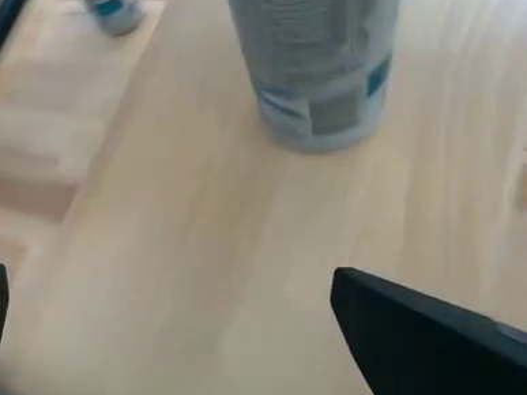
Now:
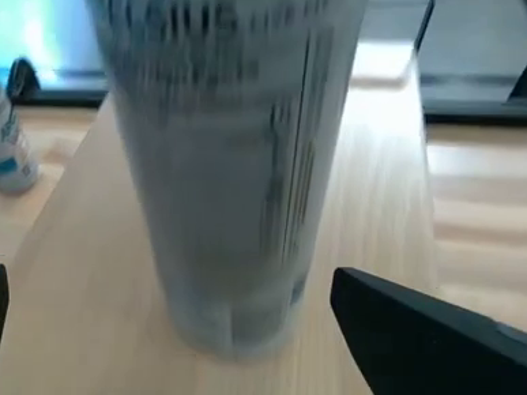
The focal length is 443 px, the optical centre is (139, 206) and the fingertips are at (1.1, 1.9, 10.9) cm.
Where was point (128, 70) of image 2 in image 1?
out of view
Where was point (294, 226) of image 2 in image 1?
[362, 13]
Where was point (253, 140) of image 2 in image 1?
out of view
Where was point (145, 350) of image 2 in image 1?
[238, 149]
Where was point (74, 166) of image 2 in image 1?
[174, 0]
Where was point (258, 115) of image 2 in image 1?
out of view
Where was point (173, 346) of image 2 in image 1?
[263, 143]
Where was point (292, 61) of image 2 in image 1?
out of view
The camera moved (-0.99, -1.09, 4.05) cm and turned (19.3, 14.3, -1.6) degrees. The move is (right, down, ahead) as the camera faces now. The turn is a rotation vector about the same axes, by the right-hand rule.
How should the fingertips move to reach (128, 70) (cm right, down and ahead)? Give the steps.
In image 1: out of view, so can't triangulate
Depth by eye ~ 10.1 cm
Right of the camera = (x - centre x) * depth / focal length = (128 - 139) * 10.1 / 443 = -0.3 cm
Down from the camera = (y - centre y) * depth / focal length = (70 - 206) * 10.1 / 443 = -3.1 cm
Offset = (right, down, depth) - fingertips = (-0.3, -3.1, 10.1) - (1.1, 1.9, 10.9) = (-1.4, -5.0, -0.8) cm
Would closing now pinch that exact spot? no
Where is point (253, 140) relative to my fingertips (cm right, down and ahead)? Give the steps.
In image 1: out of view, so can't triangulate
Depth by eye ~ 10.3 cm
Right of the camera = (x - centre x) * depth / focal length = (253 - 139) * 10.3 / 443 = 2.7 cm
Down from the camera = (y - centre y) * depth / focal length = (140 - 206) * 10.3 / 443 = -1.5 cm
Offset = (right, down, depth) - fingertips = (2.7, -1.5, 10.3) - (1.1, 1.9, 10.9) = (1.6, -3.4, -0.6) cm
Would closing now pinch that exact spot? no
